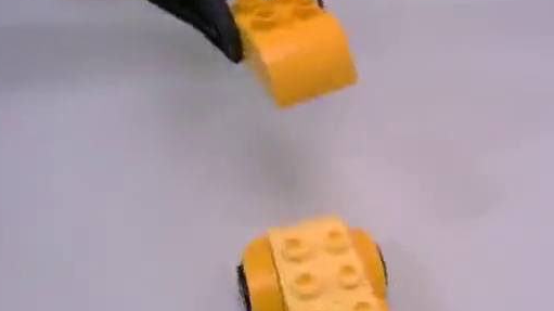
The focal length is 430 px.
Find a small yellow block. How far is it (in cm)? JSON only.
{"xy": [294, 42], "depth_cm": 14.6}
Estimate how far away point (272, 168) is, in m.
0.249
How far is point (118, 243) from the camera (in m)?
0.205
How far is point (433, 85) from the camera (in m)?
0.326
